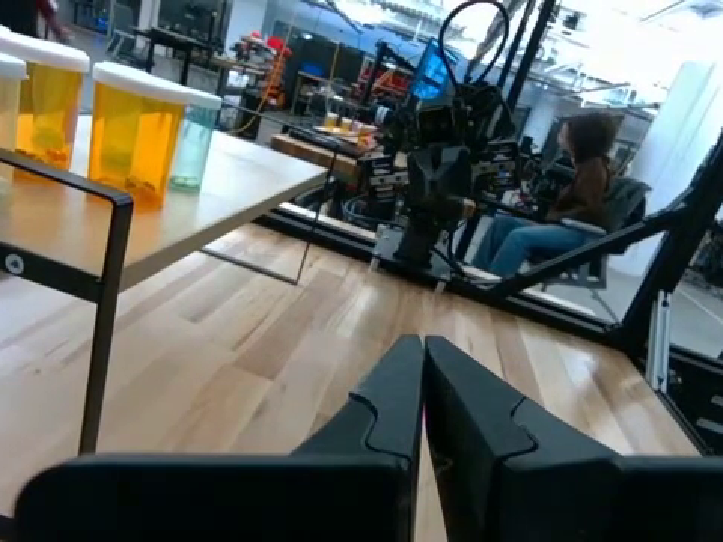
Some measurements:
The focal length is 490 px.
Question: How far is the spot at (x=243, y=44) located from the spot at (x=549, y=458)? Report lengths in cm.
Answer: 543.8 centimetres

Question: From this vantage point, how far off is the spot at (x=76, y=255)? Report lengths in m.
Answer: 0.196 metres

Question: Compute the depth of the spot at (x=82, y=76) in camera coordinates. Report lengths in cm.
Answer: 25.0 centimetres

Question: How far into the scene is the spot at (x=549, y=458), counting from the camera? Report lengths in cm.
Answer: 5.5 centimetres

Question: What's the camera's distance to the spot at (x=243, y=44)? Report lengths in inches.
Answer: 191.3 inches

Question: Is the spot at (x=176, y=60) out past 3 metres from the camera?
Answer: Yes

